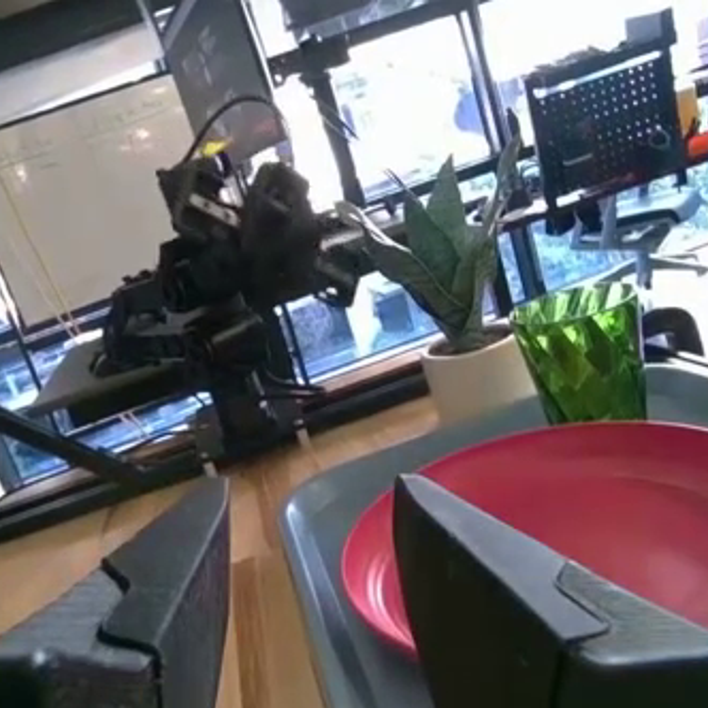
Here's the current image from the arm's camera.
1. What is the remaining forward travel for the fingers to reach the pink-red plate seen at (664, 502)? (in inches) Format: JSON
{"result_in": 10.8}
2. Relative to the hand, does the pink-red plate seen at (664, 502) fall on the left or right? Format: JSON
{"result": "right"}
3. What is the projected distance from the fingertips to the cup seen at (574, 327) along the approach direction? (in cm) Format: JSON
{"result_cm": 37.0}
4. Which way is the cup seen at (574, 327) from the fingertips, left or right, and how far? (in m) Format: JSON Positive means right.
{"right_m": 0.210}
